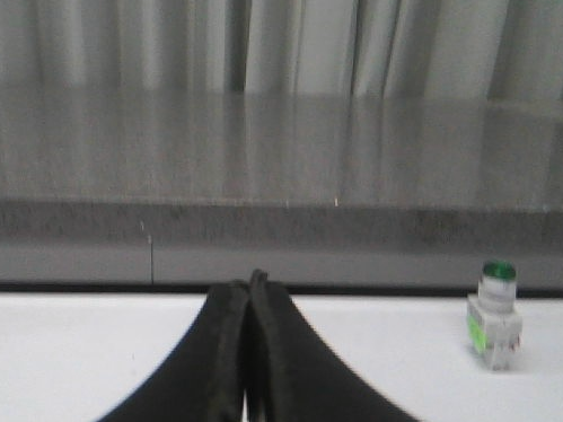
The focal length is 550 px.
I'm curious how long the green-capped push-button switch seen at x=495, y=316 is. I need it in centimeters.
approximately 8.9 cm

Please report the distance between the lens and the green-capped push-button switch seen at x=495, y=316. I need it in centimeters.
approximately 43.6 cm

